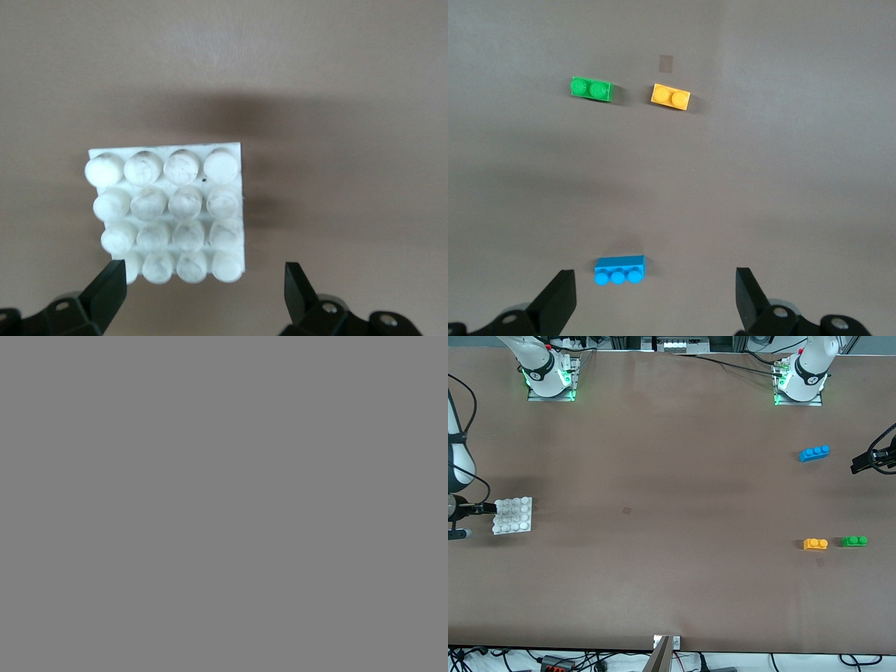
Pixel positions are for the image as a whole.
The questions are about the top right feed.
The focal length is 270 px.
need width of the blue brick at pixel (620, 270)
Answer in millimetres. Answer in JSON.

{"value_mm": 55}

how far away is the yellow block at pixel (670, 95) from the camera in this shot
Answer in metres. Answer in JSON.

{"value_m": 0.456}

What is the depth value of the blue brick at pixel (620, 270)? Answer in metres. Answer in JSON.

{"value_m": 0.523}

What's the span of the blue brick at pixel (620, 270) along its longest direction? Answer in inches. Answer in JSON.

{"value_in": 3.8}

